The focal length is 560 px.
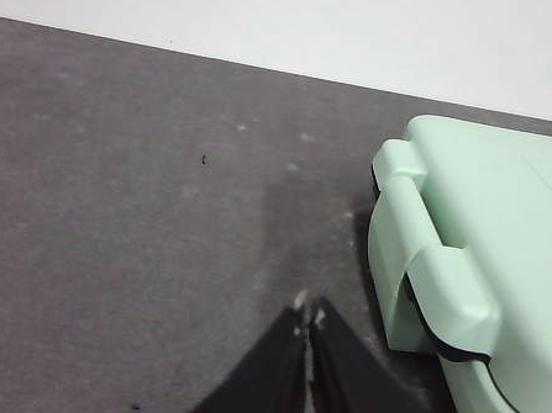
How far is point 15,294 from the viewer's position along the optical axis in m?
0.304

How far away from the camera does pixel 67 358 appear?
0.903 ft

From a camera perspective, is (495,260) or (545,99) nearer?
(495,260)

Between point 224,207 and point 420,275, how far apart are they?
186 mm

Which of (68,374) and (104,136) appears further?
(104,136)

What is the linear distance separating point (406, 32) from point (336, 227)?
14.93 inches

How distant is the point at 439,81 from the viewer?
2.379ft

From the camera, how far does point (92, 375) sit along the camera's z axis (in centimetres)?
26.9

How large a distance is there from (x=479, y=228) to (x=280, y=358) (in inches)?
8.19

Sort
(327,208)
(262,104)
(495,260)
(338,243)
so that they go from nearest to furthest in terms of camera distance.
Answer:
(495,260) < (338,243) < (327,208) < (262,104)

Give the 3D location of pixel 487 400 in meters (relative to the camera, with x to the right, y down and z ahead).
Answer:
(0.085, 0.078, 0.226)

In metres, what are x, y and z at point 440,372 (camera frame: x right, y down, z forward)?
(0.090, 0.091, 0.308)

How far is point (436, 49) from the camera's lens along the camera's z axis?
702mm

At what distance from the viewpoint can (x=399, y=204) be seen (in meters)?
0.317

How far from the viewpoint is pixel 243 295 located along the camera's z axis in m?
0.334

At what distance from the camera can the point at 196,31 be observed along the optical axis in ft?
2.248

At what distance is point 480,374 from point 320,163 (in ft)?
0.967

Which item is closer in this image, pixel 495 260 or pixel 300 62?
pixel 495 260

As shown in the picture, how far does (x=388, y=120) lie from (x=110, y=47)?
33.5cm

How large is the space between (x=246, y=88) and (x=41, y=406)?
0.447 m

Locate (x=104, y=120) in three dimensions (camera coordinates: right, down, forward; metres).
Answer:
(-0.148, -0.075, 0.495)

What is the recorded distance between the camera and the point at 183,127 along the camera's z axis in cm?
51.3

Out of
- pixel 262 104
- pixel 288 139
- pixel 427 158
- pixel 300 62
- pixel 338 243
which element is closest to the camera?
pixel 427 158
